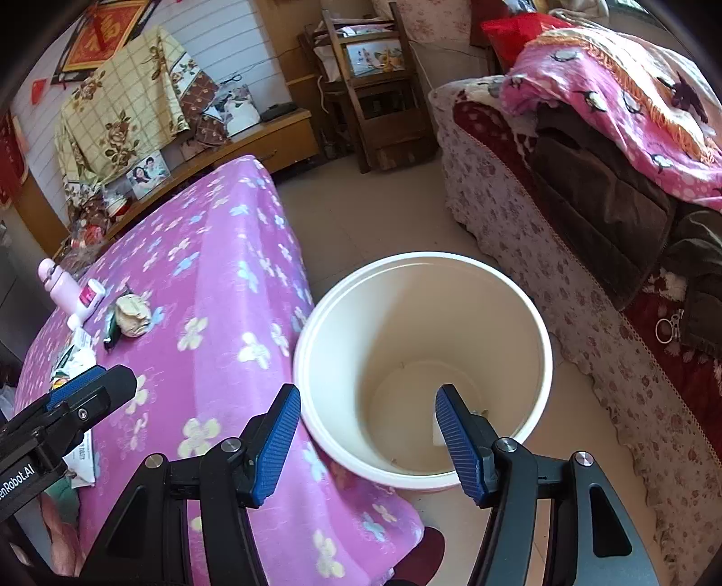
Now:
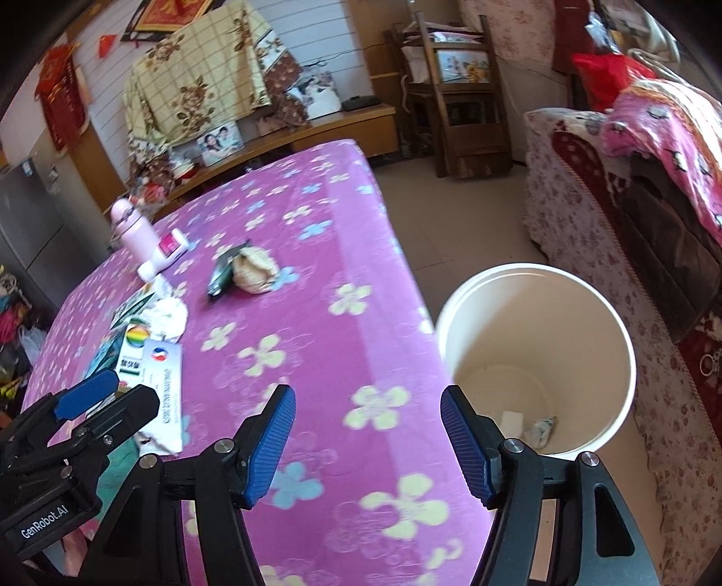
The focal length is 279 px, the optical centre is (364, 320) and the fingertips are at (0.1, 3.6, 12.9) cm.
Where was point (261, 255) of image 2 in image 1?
[134, 301]
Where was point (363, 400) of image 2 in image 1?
[189, 432]
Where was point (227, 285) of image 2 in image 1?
[116, 332]
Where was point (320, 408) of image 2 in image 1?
[164, 440]
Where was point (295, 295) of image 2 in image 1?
[159, 335]
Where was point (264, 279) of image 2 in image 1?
[136, 324]
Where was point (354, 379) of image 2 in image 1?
[185, 412]
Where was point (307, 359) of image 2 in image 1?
[159, 395]
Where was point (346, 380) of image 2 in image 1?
[180, 414]
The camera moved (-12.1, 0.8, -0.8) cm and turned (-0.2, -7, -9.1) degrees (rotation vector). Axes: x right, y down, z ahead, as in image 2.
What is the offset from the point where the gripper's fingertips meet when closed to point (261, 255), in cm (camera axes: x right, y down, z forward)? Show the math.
Same point in image 1: (134, 301)
Lens distortion: too large to triangulate
Estimated depth ≈ 27.3 cm
Right of the camera ≈ -10.7 cm
Down from the camera ≈ -6.8 cm
Offset = (right, down, depth) - fingertips = (-10.7, -6.8, 27.3) - (0.1, 3.6, 12.9) = (-10.8, -10.4, 14.4) cm
Between the fingers? no
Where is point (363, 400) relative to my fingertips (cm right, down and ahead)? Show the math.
Same point in image 1: (189, 432)
Lens distortion: too large to triangulate
Estimated depth ≈ 19.2 cm
Right of the camera = (x - centre x) · depth / focal length = (363 - 364) · 19.2 / 279 = -0.1 cm
Down from the camera = (y - centre y) · depth / focal length = (400 - 320) · 19.2 / 279 = 5.5 cm
Offset = (right, down, depth) - fingertips = (-0.1, 5.5, 19.2) - (0.1, 3.6, 12.9) = (-0.2, 1.9, 6.3) cm
Between the fingers? no
